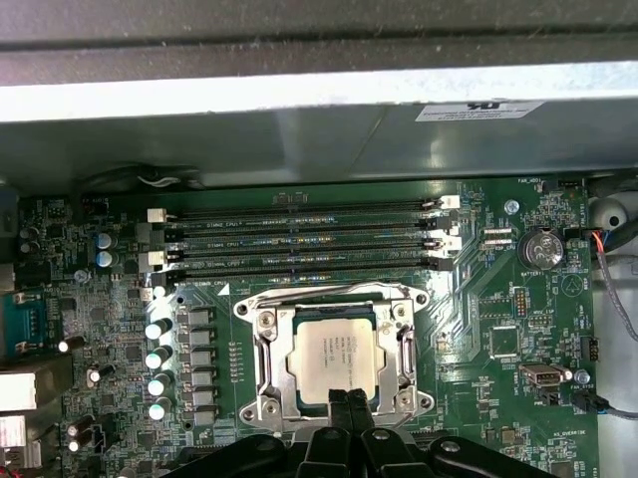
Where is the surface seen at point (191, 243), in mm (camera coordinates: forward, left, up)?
(203, 65, 1)

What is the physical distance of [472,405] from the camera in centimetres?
21.2

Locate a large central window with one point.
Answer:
[261, 349]

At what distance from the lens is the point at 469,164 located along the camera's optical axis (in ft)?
0.589

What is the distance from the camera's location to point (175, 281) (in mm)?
198

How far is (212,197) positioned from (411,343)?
0.418 feet

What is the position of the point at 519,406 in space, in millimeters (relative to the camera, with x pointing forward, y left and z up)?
(213, -110, -88)

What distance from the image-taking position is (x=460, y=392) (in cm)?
21.1

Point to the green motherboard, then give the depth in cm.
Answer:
(498, 319), 21.2 cm

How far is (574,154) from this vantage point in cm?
16.9

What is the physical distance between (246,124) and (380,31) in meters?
0.064

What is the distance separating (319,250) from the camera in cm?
20.6

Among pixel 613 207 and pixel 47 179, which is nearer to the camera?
pixel 47 179

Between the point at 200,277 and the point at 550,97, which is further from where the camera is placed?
the point at 200,277

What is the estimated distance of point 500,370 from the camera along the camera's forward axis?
0.697ft

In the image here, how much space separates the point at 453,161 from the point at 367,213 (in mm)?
51

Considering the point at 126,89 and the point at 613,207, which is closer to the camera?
the point at 126,89

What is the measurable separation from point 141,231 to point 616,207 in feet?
0.875

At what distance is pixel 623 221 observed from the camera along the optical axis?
0.228 m
